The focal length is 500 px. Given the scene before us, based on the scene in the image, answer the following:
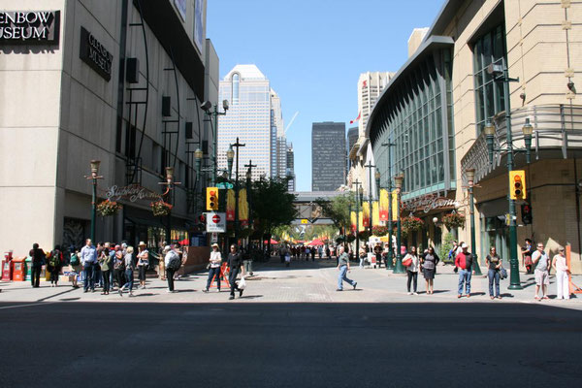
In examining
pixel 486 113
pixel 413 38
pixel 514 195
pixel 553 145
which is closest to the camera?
pixel 514 195

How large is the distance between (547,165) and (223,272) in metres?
17.2

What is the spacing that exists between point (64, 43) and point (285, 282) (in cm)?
1600

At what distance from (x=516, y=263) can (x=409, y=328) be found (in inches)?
415

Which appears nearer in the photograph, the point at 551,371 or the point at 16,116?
the point at 551,371

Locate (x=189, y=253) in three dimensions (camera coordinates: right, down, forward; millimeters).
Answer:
(-6067, 3570, 29875)

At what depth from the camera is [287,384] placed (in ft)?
20.1

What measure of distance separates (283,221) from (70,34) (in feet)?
124

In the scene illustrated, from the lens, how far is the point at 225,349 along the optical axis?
325 inches

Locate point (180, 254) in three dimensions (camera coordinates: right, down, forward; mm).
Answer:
(-5107, 2812, 23156)

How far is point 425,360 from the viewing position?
7.45 metres

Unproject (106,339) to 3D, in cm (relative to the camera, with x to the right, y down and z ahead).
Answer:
(-338, 265, 912)

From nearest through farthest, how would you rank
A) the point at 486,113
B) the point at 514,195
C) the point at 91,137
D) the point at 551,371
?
the point at 551,371
the point at 514,195
the point at 91,137
the point at 486,113

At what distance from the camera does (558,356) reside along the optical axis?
771 cm

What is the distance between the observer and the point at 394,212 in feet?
106

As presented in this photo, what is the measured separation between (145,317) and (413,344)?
6621mm

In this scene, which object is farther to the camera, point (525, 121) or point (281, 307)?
point (525, 121)

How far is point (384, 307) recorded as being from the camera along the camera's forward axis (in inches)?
578

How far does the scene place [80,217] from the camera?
2689cm

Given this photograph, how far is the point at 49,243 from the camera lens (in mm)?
23547

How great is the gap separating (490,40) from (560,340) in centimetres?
2972

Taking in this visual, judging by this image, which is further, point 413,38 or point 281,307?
point 413,38

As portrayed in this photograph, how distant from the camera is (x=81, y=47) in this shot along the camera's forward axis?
26.4 metres
